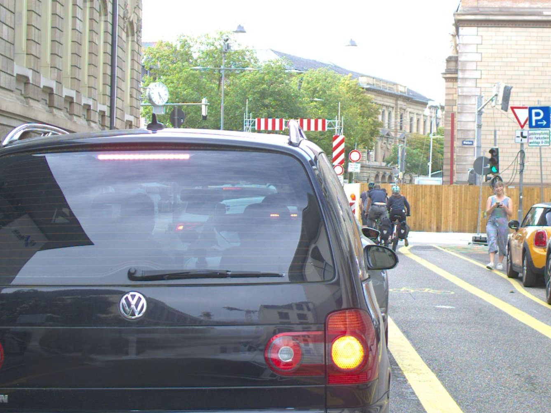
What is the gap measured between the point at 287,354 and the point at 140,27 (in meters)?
47.8

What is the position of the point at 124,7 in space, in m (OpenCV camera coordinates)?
(-4.98, -6.53, 46.81)

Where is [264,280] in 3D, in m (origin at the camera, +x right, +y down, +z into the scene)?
(-0.04, 0.29, 5.57)

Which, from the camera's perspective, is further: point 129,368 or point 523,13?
point 523,13

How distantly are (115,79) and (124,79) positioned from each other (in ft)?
2.87

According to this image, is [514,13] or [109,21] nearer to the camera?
[109,21]

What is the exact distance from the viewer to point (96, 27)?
42881mm

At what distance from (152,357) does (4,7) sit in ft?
83.7

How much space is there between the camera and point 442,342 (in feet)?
47.0

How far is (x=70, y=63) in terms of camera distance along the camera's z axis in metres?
36.8

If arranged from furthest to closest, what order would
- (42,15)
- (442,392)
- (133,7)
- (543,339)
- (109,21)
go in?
1. (133,7)
2. (109,21)
3. (42,15)
4. (543,339)
5. (442,392)

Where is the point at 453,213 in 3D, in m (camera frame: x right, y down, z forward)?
(7.44, 0.30, 59.25)

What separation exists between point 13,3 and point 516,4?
38.4m

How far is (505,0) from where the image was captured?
211 ft

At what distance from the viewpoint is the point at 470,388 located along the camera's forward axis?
11.0 metres

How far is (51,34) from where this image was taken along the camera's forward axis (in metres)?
34.0

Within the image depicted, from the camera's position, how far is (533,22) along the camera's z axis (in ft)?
210

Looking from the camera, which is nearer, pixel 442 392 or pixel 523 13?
pixel 442 392

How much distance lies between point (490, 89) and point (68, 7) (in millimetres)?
31390

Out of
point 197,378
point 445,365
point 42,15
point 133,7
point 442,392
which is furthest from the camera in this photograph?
point 133,7

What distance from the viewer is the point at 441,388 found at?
35.9ft

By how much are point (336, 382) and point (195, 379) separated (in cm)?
47

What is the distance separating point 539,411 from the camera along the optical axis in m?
9.96
